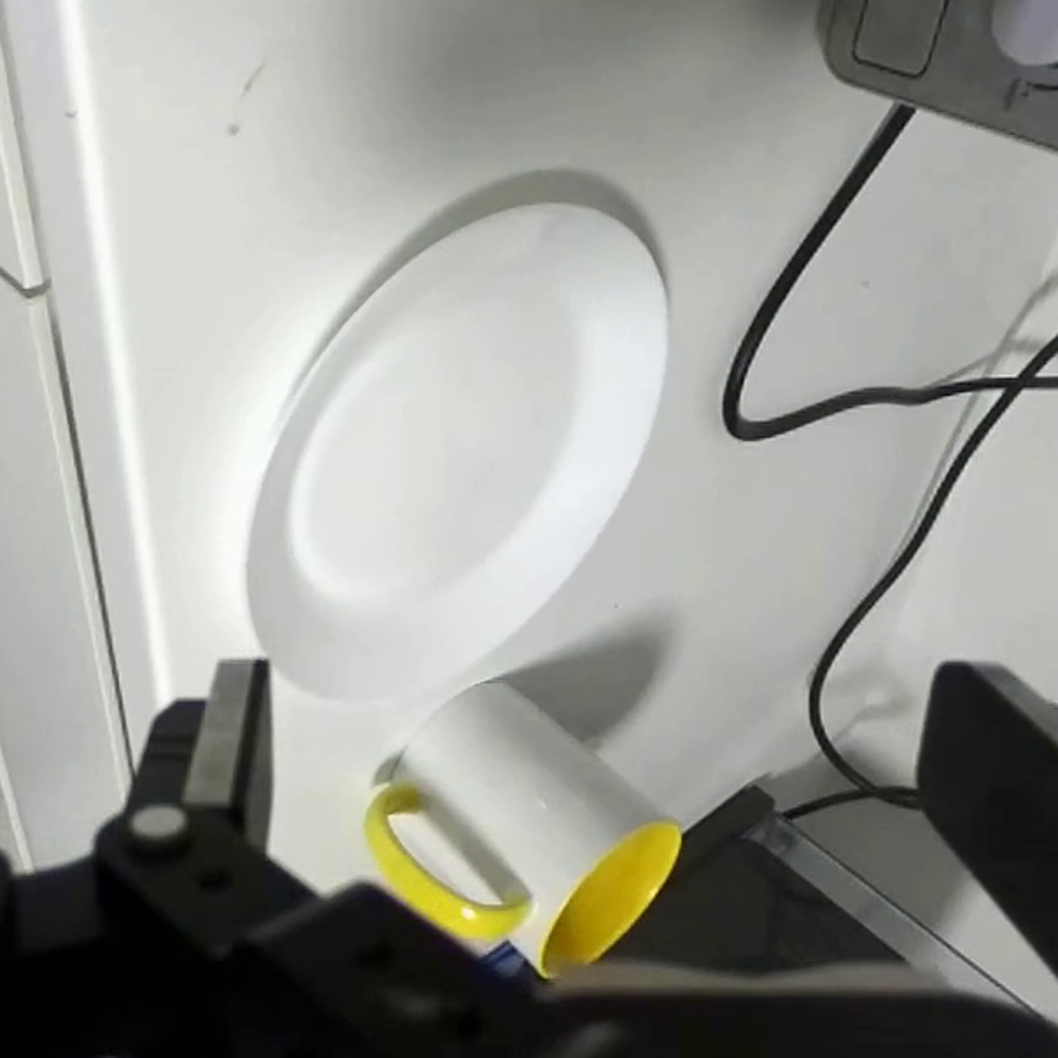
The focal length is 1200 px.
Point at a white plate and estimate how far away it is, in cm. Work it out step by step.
Position in the image: (479, 394)
Edge pixels: (294, 680), (616, 221)
Size in the image = √((616 - 294)² + (680 - 221)²) = 561 px
Real size ≈ 19.1 cm
Distance from the camera = focal length · real size / size in the image = 1200 · 19.1 / 561 = 40.9 cm
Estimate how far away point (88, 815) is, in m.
0.576
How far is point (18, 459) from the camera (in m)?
0.429
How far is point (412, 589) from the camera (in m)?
0.447
